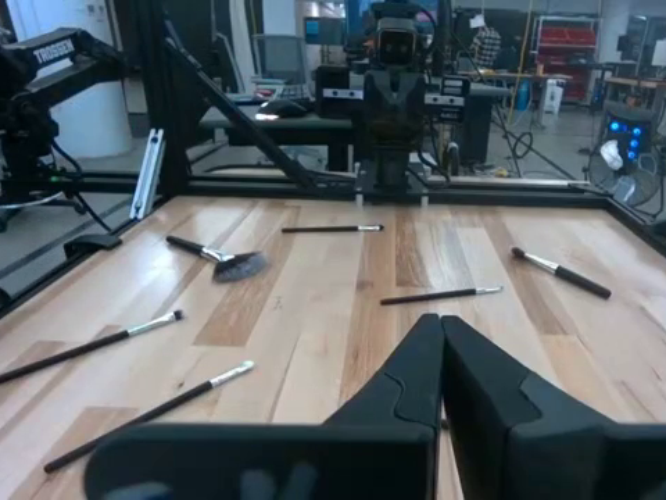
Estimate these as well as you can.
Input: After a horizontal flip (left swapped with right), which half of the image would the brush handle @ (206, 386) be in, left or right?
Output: right
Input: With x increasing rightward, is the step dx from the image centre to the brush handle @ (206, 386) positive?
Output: no
